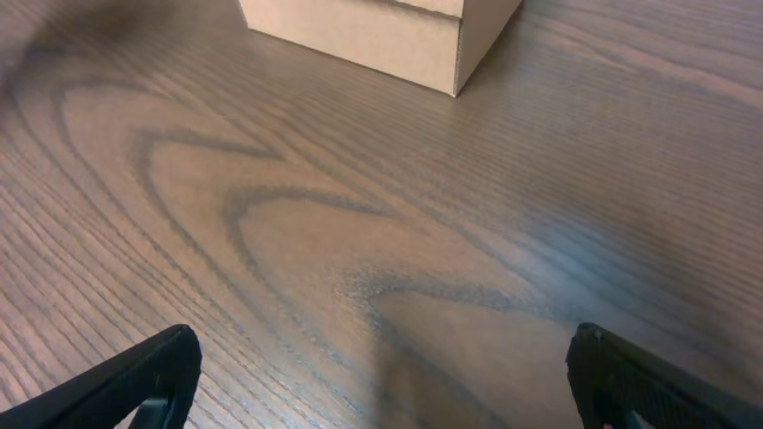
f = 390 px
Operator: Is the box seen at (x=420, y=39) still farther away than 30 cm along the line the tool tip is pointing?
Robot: no
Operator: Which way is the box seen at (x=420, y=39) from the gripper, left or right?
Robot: Right, judging by the image.
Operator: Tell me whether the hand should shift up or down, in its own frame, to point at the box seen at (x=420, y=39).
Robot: The gripper should go up.
